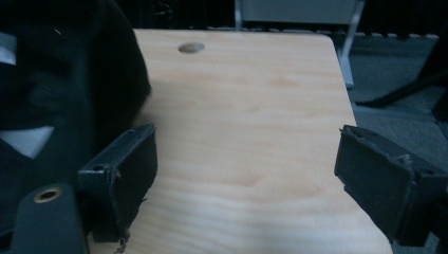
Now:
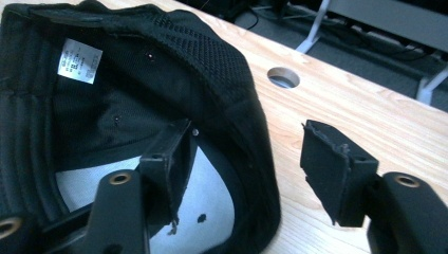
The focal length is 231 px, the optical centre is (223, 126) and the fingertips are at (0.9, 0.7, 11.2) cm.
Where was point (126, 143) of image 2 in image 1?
[56, 112]
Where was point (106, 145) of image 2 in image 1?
[39, 114]
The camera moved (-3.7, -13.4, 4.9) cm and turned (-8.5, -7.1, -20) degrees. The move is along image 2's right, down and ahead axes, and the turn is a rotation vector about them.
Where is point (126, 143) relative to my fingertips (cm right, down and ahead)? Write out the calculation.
Match in image 1: (56, 112)
Lens distortion: small
Corrected for the turn = (56, 112) rotated by (8.5, 7.1, 20) degrees = (110, 30)
Parallax in y = 30 − 143 = -113 px
Pixels from centre = 30 − 126 = -96 px
Depth = (focal length × move down − pixels from centre × move ahead) ÷ parallax = (231 × (-13.4) − (-96) × 4.9) ÷ (-113) = (-3095.4 − (-470.4)) ÷ (-113) = -2625 ÷ (-113) = 23.2 cm
Right of the camera = (x − centre x) × depth ÷ focal length = (126 − 223) × 23.2 ÷ 231 = -9.7 cm
Down from the camera = (y − centre y) × depth ÷ focal length = (143 − 126) × 23.2 ÷ 231 = 1.7 cm
Offset = (right, down, depth) − fingertips = (-9.7, 1.7, 23.2) − (0.9, 0.7, 11.2) = (-10.6, 1.0, 12.0) cm
Between the fingers? no
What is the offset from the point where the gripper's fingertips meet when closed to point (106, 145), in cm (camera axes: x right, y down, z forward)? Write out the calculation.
Match in image 1: (39, 114)
Lens distortion: small
Corrected for the turn = (39, 114) rotated by (8.5, 7.1, 20) degrees = (95, 27)
Parallax in y = 27 − 145 = -118 px
Pixels from centre = 27 − 126 = -99 px
Depth = (focal length × move down − pixels from centre × move ahead) ÷ parallax = (231 × (-13.4) − (-99) × 4.9) ÷ (-118) = (-3095.4 − (-485.1)) ÷ (-118) = -2610.3 ÷ (-118) = 22.1 cm
Right of the camera ≈ -11.3 cm
Down from the camera ≈ 1.8 cm
Offset = (right, down, depth) − fingertips = (-11.3, 1.8, 22.1) − (0.9, 0.7, 11.2) = (-12.2, 1.1, 10.9) cm
Between the fingers? no
